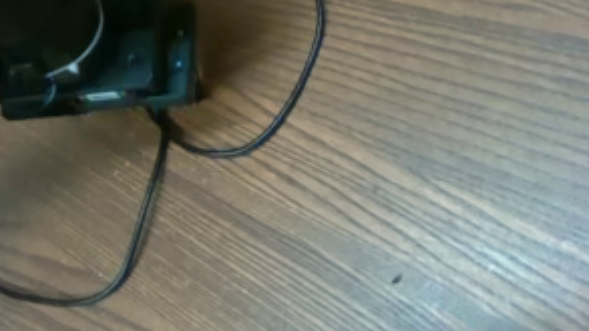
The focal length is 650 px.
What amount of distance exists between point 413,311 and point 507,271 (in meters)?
0.058

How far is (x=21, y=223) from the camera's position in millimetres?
490

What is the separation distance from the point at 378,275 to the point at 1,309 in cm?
28.6

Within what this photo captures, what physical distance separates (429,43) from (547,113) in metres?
0.084

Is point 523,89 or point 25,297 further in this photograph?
point 25,297

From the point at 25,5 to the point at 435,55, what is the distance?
24.1cm

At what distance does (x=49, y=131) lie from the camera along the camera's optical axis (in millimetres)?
499

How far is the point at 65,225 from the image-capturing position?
47.7cm

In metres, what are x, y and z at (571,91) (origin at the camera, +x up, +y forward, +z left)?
(0.043, 0.378, -0.159)

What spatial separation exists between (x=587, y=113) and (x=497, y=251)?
94 millimetres

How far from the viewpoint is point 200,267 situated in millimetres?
435

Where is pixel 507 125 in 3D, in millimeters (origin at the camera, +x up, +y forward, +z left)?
(24, 387, -125)

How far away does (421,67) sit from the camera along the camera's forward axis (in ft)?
1.346

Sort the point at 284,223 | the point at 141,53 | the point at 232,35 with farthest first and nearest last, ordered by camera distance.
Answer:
the point at 232,35 > the point at 284,223 > the point at 141,53

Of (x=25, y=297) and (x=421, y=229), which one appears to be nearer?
(x=421, y=229)

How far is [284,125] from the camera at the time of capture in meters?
0.434

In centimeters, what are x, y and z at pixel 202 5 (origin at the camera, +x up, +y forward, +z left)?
(11.8, 47.4, 6.8)

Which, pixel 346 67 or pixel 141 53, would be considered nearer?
pixel 141 53

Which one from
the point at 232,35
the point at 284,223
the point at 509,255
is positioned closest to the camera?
the point at 509,255

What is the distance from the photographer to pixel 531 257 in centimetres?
36.9

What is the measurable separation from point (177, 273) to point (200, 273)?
17 millimetres

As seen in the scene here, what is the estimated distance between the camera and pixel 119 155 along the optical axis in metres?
0.472

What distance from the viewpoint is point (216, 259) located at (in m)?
0.432
